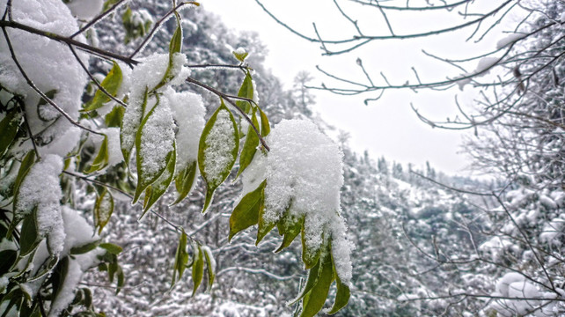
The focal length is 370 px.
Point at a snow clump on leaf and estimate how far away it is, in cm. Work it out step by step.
Position in the image: (308, 187)
Edges: (285, 121), (343, 282)
Span in the image = √((343 - 285)² + (282 - 121)²) = 171 px
Real span ≈ 13.7 cm
Distance from the camera = focal length · real span / span in the image = 370 · 13.7 / 171 = 29.6 cm
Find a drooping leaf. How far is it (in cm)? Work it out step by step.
Position in the image: (217, 150)
Edges: (205, 211), (223, 100)
Span in the image = √((223 - 205)² + (211 - 100)²) = 112 px
Real span ≈ 8.9 cm
Distance from the camera = focal length · real span / span in the image = 370 · 8.9 / 112 = 29.4 cm
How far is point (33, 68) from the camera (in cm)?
41.0
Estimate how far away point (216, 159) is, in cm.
29.3
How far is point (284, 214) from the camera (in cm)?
28.6
